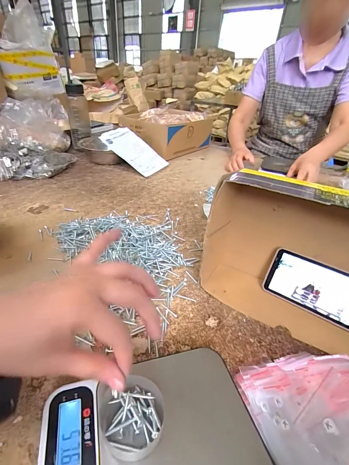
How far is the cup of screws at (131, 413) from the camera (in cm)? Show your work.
Edges: (132, 374), (132, 462)
Real size ≈ 8.0 cm
Apparent size = 462 − 374 = 88 px
Focal length ≈ 240 px
Distance = focal length × real size ÷ apparent size = 240 × 8.0 ÷ 88 = 21.8 cm
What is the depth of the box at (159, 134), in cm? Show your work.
Edges: (119, 125), (211, 130)
Real size ≈ 38.6 cm
Apparent size = √((211 − 119)² + (130 − 125)²) = 92 px
Distance = focal length × real size ÷ apparent size = 240 × 38.6 ÷ 92 = 100.7 cm
